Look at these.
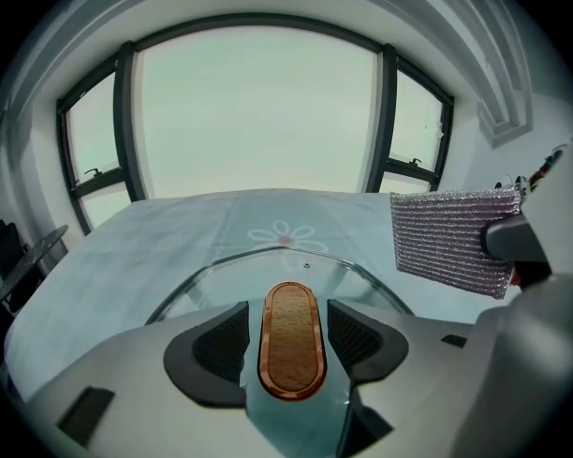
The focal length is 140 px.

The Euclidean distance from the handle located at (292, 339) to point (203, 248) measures 0.235 m.
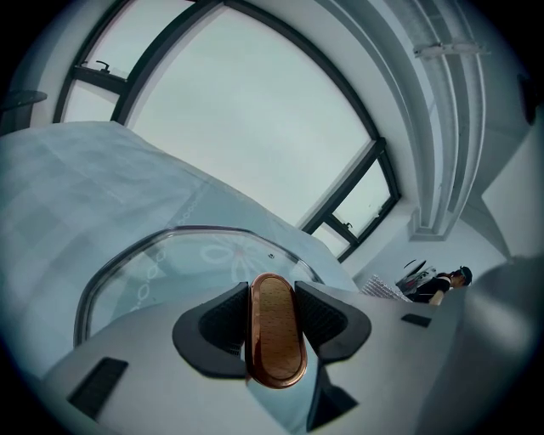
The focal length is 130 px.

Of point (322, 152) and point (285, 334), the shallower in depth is point (285, 334).
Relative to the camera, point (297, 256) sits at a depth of 0.413 m.
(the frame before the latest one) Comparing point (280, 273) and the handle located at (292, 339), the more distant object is point (280, 273).
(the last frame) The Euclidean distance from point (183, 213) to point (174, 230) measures 0.056 m.
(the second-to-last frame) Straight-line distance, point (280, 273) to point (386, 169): 1.099 m.
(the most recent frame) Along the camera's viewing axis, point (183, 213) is 0.228 m out.
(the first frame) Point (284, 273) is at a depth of 0.200 m.
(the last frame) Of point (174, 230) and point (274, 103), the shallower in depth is point (174, 230).
